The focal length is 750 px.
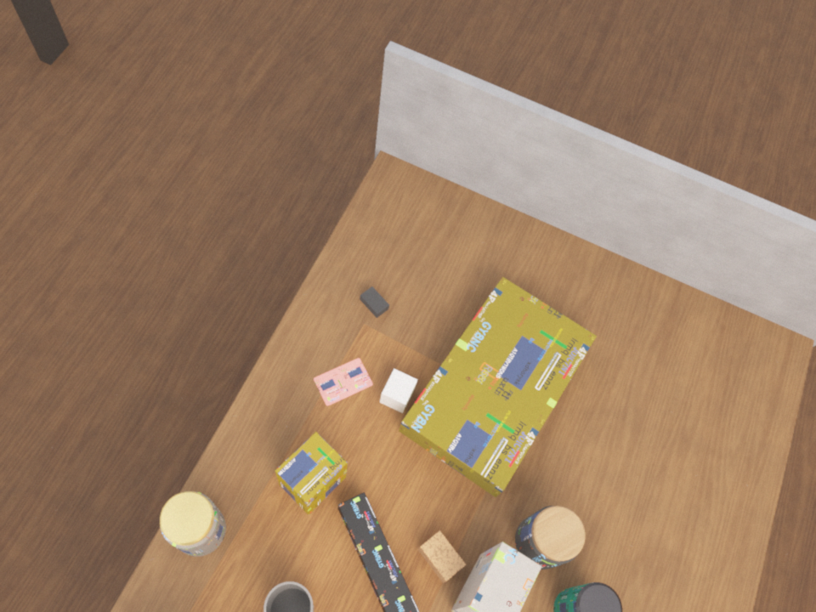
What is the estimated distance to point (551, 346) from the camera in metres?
1.26

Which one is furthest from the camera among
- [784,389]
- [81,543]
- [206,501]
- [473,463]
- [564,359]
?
[81,543]

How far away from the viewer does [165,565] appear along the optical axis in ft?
3.66

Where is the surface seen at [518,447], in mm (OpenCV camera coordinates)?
(173, 222, 1179)

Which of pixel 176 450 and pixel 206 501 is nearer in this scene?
pixel 206 501

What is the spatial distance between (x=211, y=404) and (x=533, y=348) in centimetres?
98.4

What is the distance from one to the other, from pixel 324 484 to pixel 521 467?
0.34 m

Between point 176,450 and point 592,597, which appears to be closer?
point 592,597

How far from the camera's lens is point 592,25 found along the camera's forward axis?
257.9cm

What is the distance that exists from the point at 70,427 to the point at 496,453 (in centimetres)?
118.6

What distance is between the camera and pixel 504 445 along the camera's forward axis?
1.18 metres

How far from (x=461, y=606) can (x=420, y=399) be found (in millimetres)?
314

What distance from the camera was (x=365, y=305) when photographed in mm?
1318

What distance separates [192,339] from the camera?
1974 mm

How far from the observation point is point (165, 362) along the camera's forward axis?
194.1 centimetres

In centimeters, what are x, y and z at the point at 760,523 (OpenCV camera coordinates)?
(57.9, 35.7, 123.2)

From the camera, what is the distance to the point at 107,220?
2092mm
